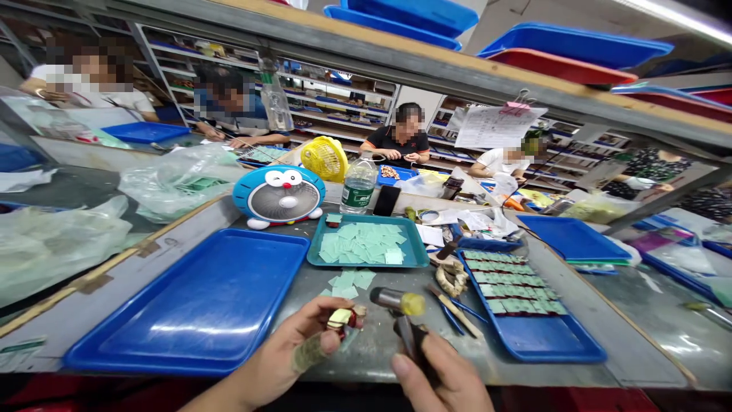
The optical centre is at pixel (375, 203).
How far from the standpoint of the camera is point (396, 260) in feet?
1.737

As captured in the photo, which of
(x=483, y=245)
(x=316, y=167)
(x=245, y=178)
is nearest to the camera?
(x=245, y=178)

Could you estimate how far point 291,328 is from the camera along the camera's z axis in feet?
0.711

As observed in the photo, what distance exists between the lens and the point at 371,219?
682mm

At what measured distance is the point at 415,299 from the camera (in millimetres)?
181

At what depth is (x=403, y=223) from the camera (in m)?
0.694

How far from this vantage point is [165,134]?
3.469 ft

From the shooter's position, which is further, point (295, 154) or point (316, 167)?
point (295, 154)

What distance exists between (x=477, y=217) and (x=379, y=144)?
0.944 meters

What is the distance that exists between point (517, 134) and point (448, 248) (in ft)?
1.403

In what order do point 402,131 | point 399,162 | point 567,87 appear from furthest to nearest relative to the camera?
point 399,162, point 402,131, point 567,87

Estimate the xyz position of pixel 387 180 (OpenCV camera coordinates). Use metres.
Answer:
(0.069, -0.183, 1.066)

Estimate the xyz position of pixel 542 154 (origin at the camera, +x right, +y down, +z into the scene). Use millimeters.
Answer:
(2287, -896, 2483)

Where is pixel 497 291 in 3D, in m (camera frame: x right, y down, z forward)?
(0.323, 0.310, 0.481)

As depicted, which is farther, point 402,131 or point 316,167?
point 402,131

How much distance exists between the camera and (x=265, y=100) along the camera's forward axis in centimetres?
51.4

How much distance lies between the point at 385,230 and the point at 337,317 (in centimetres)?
43.2

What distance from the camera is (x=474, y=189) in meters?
0.979

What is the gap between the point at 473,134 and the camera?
362 mm

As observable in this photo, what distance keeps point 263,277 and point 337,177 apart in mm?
566

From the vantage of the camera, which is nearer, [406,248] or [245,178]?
[245,178]

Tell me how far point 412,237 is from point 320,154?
1.880 feet

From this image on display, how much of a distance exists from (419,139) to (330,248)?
1.181m
